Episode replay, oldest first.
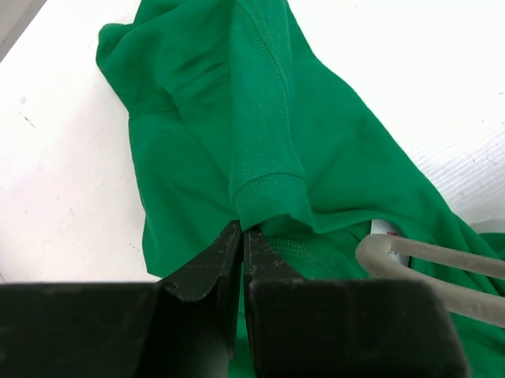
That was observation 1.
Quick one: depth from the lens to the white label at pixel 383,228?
21.0 centimetres

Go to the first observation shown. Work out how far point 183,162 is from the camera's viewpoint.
23.0 centimetres

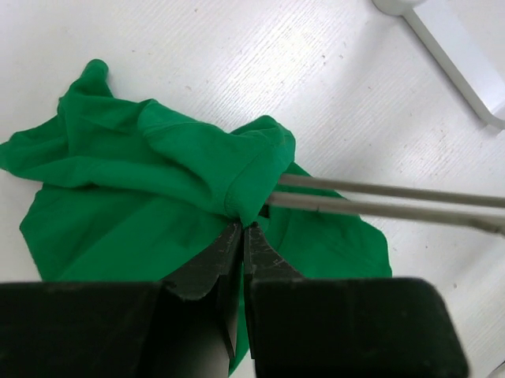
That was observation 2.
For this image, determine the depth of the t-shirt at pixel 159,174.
23.5 centimetres

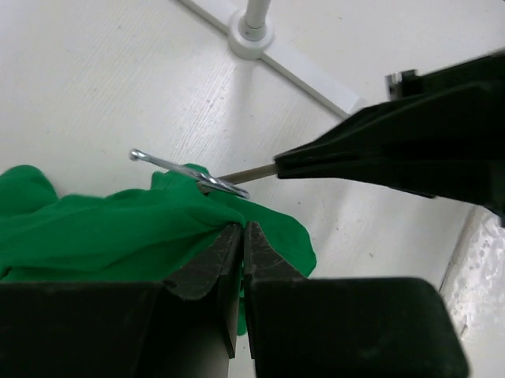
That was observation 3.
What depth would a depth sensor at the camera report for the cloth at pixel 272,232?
37.3 centimetres

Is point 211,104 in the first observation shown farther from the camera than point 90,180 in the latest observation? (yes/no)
No

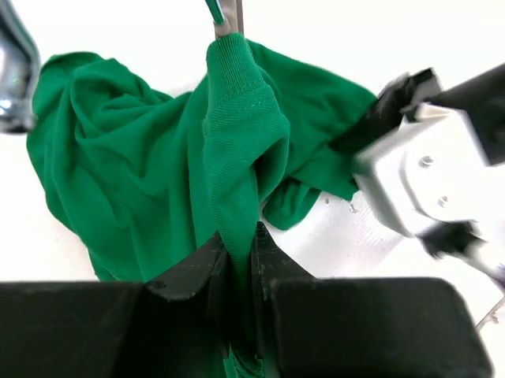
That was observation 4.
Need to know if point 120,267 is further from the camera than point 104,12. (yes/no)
No

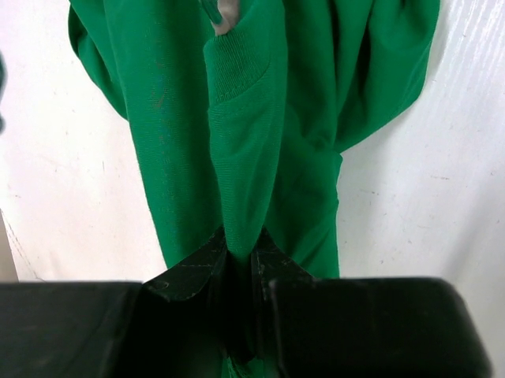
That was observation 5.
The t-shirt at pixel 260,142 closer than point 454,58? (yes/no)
Yes

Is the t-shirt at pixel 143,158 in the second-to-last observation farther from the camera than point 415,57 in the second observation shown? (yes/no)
No

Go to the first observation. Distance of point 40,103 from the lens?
31.5 centimetres

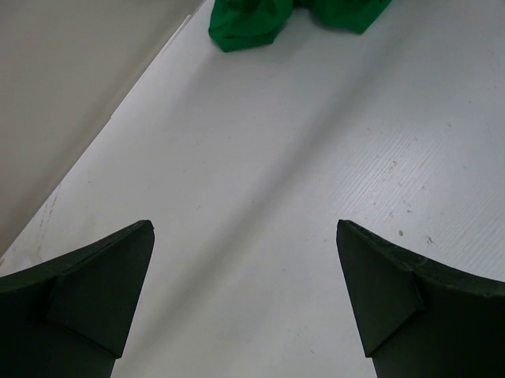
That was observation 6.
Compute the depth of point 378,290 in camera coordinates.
10.1 centimetres

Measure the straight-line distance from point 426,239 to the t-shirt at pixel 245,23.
36.8 centimetres

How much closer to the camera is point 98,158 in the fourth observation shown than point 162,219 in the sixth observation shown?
17.4 centimetres

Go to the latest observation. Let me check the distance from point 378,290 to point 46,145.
60.8 centimetres

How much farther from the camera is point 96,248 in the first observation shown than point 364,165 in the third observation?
14.9 centimetres

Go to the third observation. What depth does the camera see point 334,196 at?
42.0 centimetres

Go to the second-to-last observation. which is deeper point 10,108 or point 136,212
Point 10,108

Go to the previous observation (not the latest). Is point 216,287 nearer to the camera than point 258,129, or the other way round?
Point 216,287

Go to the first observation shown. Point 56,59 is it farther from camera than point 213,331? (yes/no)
Yes

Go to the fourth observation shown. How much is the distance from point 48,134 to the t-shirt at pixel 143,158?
10.5 centimetres

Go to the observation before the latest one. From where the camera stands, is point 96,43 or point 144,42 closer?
Point 144,42

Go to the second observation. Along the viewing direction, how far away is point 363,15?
32.0 centimetres

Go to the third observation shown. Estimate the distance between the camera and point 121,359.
3.0 centimetres

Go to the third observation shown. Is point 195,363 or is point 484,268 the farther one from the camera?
Point 484,268

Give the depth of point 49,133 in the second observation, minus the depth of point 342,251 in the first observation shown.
8.2 centimetres

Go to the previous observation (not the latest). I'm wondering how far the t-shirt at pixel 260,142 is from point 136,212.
26.3 centimetres

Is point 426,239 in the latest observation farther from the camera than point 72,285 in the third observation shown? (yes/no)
Yes

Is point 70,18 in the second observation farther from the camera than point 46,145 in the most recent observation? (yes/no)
No

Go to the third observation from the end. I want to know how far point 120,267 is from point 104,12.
26.9 centimetres

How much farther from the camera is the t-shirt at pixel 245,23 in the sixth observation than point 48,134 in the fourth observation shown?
14.7 centimetres

